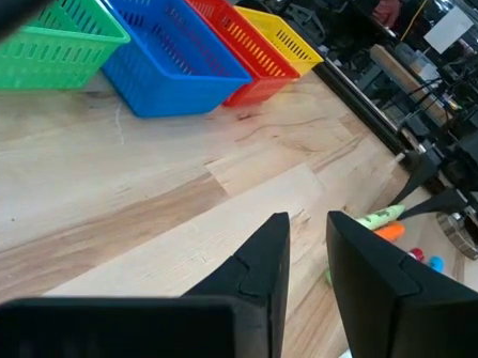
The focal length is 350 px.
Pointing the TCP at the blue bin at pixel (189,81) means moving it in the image up.
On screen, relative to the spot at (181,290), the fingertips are higher.
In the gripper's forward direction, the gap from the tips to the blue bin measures 17.7 centimetres.
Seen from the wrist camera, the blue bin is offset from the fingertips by 8.0 centimetres left.
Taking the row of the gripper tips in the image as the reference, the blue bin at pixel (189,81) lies above it.
